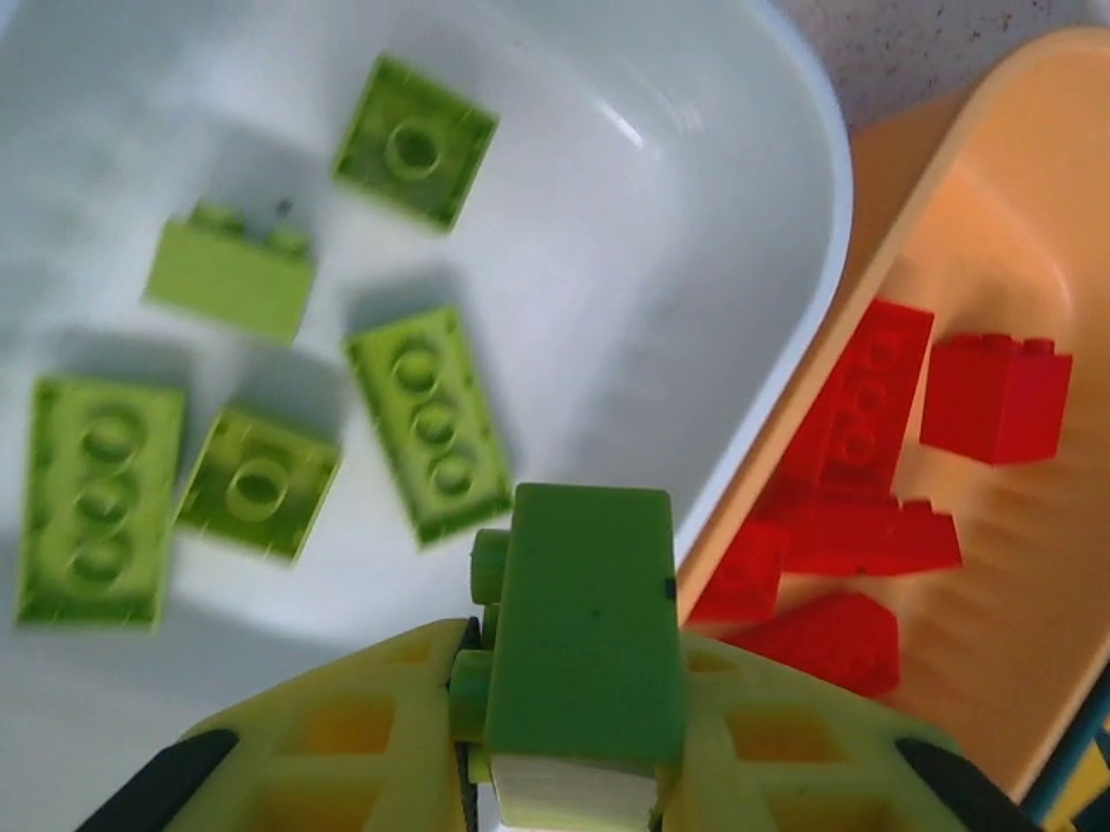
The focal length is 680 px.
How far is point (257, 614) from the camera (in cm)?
19.5
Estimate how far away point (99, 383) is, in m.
0.161
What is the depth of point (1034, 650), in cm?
23.6
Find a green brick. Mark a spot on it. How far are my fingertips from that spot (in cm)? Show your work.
Where the fingertips would meet: at (564, 662), depth: about 9.3 cm
Green brick: at (233, 278), depth: about 14.9 cm
Ahead = object depth - fingertip depth = 14.9 - 9.3 = 5.6 cm
Right of the fingertips: about -7.2 cm
Down from the fingertips: about -6.5 cm
Straight-line distance = sqrt(ahead^2 + right^2 + down^2) = sqrt(5.6^2 + (-7.2)^2 + (-6.5)^2) = 11.2 cm
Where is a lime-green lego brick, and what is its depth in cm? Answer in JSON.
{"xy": [106, 437], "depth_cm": 16.5}
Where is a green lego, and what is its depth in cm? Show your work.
Location: (418, 139)
Edges: (356, 114), (475, 170)
Apparent span = sqrt((475 - 356)^2 + (170 - 114)^2) = 132 px
Real span: about 3.1 cm
Distance from the camera = focal length * real span / apparent span = 680 * 3.1 / 132 = 16.0 cm
